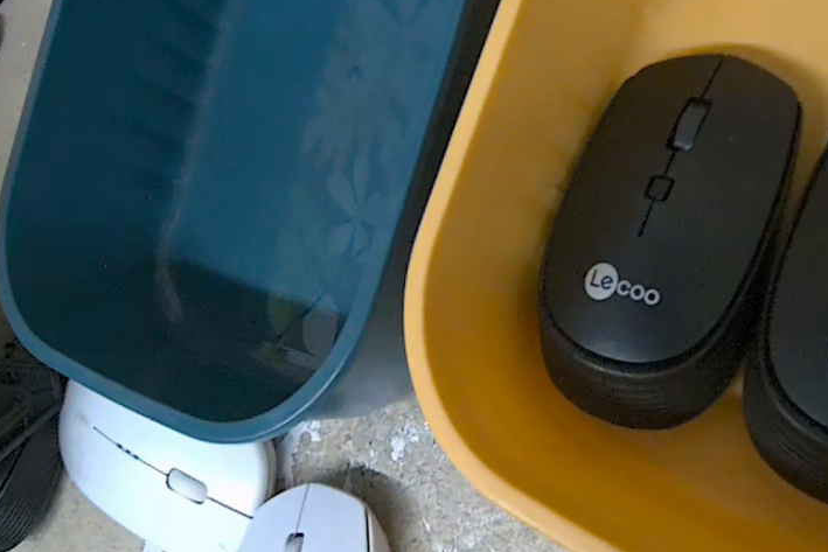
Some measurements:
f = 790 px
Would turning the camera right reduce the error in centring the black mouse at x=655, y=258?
yes
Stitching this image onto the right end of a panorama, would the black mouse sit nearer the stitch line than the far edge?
no
